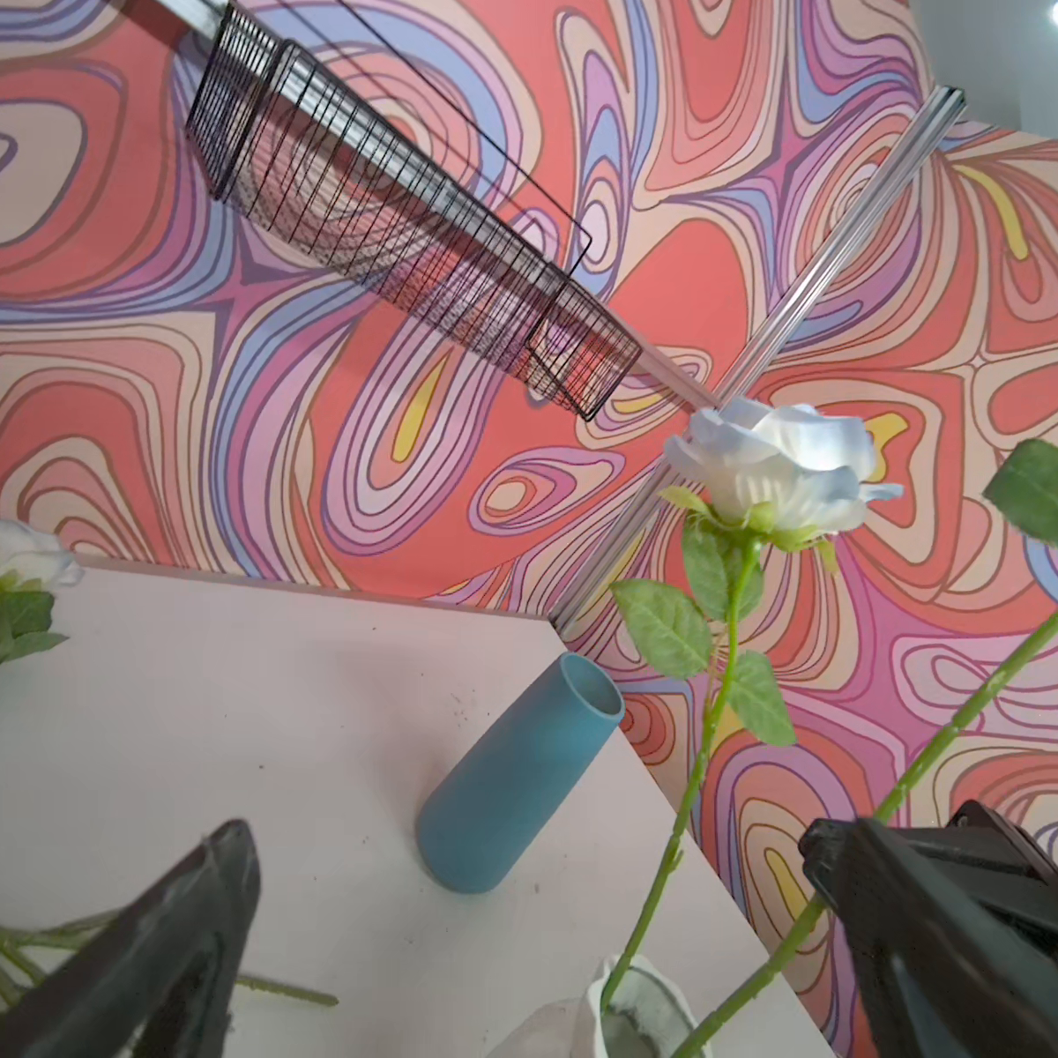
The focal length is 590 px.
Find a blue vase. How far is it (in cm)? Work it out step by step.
Location: (497, 799)
Edge pixels: (435, 877), (598, 666)
Apparent size = √((598 − 435)² + (877 − 666)²) = 267 px
Real size ≈ 22.6 cm
Depth = focal length × real size ÷ apparent size = 590 × 22.6 ÷ 267 = 49.9 cm
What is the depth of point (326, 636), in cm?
68.0
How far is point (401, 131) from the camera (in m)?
0.534
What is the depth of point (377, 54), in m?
0.493
